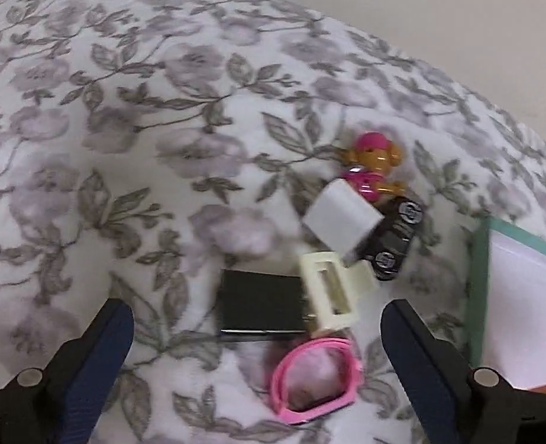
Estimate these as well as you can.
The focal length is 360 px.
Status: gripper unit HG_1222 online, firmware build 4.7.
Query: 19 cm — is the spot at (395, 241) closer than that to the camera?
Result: No.
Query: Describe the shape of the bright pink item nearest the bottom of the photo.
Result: It is a rounded loop with an open middle.
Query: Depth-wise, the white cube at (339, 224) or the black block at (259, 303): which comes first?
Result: Should be the black block.
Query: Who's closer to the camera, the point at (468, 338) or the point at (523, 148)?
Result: The point at (468, 338) is in front.
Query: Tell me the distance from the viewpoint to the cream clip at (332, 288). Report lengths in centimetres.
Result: Estimated at 23.3 cm.
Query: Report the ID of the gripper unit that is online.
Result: The gripper unit's ID is HG_1222.
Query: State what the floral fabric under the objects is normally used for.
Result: Fabric like this is normally used to cover a surface such as a bed or a table.
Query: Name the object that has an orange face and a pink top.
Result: It is a small toy figurine.
